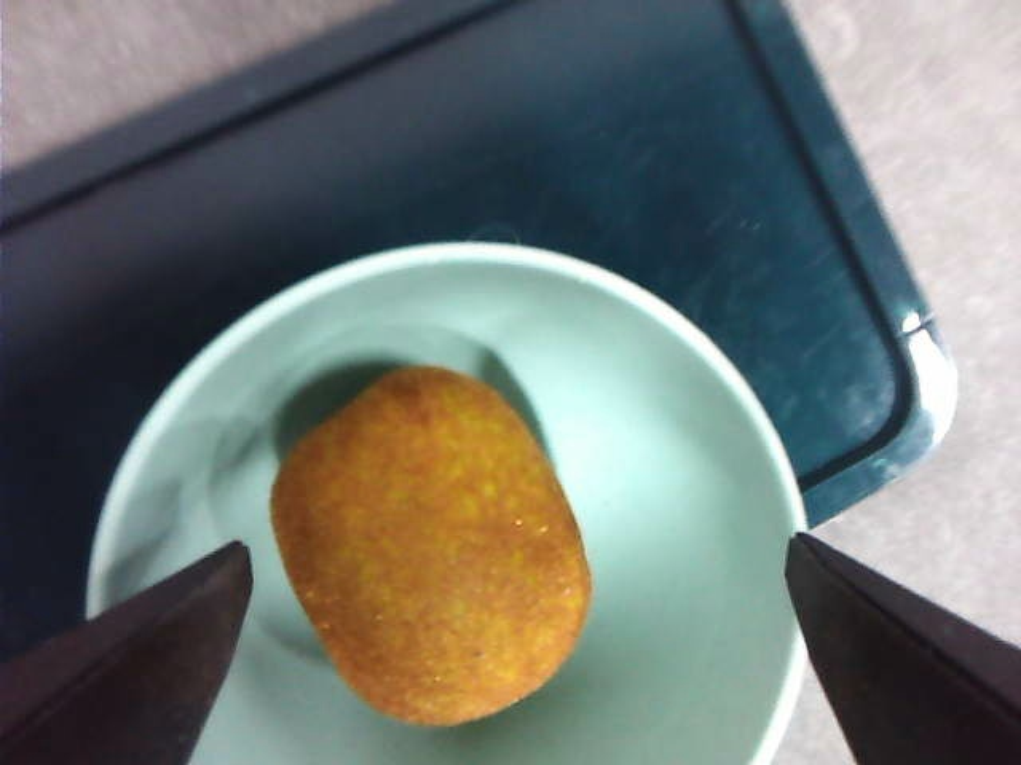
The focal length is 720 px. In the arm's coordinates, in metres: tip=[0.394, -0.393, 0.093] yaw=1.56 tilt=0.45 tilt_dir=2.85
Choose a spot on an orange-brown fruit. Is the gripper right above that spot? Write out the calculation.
Orange-brown fruit: pixel (433, 544)
Where the gripper would land: (516, 541)
Gap right in the image ≈ -0.016 m
Gap up in the image ≈ 0.001 m
Image right, in the arm's axes = (cos(yaw), sin(yaw)) = (cos(1.56), sin(1.56)) = (0.011, 1.000)
Image up, in the arm's axes = (-sin(yaw), cos(yaw)) = (-1.000, 0.011)
Move = gap right × image right + gap up × image up = -0.016 × (0.011, 1.000) + 0.001 × (-1.000, 0.011) = (-0.001, -0.016) m
Target = tip + move = (0.394, -0.393) + (-0.001, -0.016) = (0.393, -0.409) m
Distance to move = √((-0.001)² + (-0.016)²) = 0.016 m
Lined up (within 0.02 m)? 0.016 < 0.02, so yes
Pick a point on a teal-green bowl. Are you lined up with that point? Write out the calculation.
Teal-green bowl: pixel (670, 432)
Where the gripper would land: (516, 541)
Gap right in the image ≈ 0.037 m
Gap up in the image ≈ 0.021 m
Image right, in the arm's axes = (cos(yaw), sin(yaw)) = (cos(1.56), sin(1.56)) = (0.011, 1.000)
Image up, in the arm's axes = (-sin(yaw), cos(yaw)) = (-1.000, 0.011)
Move = gap right × image right + gap up × image up = 0.037 × (0.011, 1.000) + 0.021 × (-1.000, 0.011) = (-0.021, 0.037) m
Target = tip + move = (0.394, -0.393) + (-0.021, 0.037) = (0.373, -0.356) m
Distance to move = √((-0.021)² + 0.037²) = 0.043 m
Lined up (within 0.02 m)? 0.043 ≥ 0.02, so no
